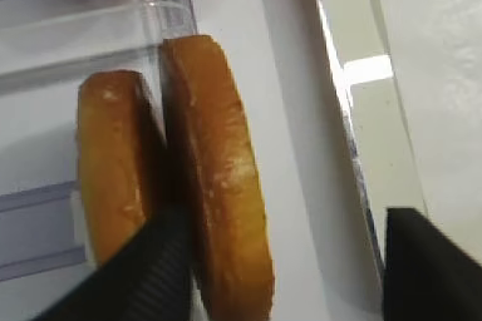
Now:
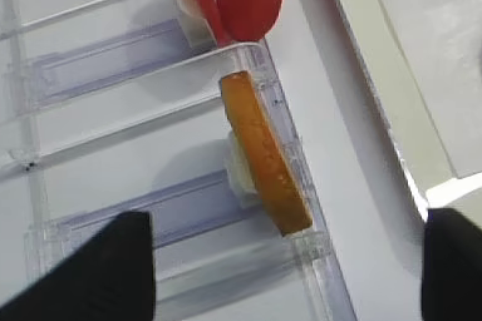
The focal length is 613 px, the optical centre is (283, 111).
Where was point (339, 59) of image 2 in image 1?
[293, 23]
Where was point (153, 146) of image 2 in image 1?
out of view
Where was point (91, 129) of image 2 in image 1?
out of view
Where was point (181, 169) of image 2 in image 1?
[36, 165]
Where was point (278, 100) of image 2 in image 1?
hidden
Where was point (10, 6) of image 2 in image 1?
out of view
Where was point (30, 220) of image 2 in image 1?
out of view
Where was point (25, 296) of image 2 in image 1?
on the gripper
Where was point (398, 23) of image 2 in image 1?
out of view
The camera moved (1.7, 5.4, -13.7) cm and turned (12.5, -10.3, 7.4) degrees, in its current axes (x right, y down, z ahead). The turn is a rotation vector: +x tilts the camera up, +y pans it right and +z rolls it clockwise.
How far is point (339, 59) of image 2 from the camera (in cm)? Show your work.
In image 1: (293, 23)
Lens distortion: small
Corrected for the turn = (293, 23) rotated by (-12.5, 10.3, -7.4) degrees = (401, 149)
Parallax in y = 149 − 59 = 90 px
Pixels from centre = 149 − 111 = 38 px
Depth = (focal length × move down − pixels from centre × move ahead) / parallax = (613 × 5.4 − 38 × (-13.7)) / 90 = (3310.2 − (-520.6)) / 90 = 3830.8 / 90 = 42.6 cm
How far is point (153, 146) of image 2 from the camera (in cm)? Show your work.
In image 1: out of view, so can't triangulate
Depth by eye ≈ 41.6 cm
